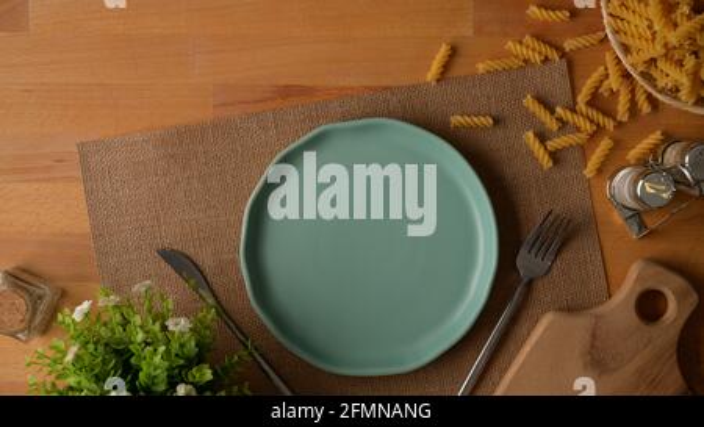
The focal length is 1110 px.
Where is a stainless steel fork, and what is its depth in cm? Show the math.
Location: (529, 271)
Endpoints: (463, 394), (559, 216)
Span in pixels = √((559 - 463)² + (394 - 216)²) = 202 px
Actual span ≈ 18.1 cm
Distance = focal length × actual span / span in pixels = 1110 × 18.1 / 202 = 99.5 cm
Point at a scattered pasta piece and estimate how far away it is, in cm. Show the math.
Location: (499, 64)
Endpoints: (477, 68), (524, 63)
Span in pixels = √((524 - 477)² + (68 - 63)²) = 47 px
Actual span ≈ 4.2 cm
Distance = focal length × actual span / span in pixels = 1110 × 4.2 / 47 = 99.2 cm
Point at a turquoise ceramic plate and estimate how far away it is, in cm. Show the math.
Location: (371, 260)
Endpoints: (265, 322), (481, 185)
Span in pixels = √((481 - 265)² + (322 - 185)²) = 256 px
Actual span ≈ 23.1 cm
Distance = focal length × actual span / span in pixels = 1110 × 23.1 / 256 = 100.2 cm
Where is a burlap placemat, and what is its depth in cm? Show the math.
Location: (238, 155)
Endpoints: (88, 207), (590, 211)
Span in pixels = √((590 - 88)² + (211 - 207)²) = 502 px
Actual span ≈ 45.4 cm
Distance = focal length × actual span / span in pixels = 1110 × 45.4 / 502 = 100.4 cm
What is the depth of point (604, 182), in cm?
100.0
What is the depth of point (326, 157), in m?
0.993
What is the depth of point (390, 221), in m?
0.997
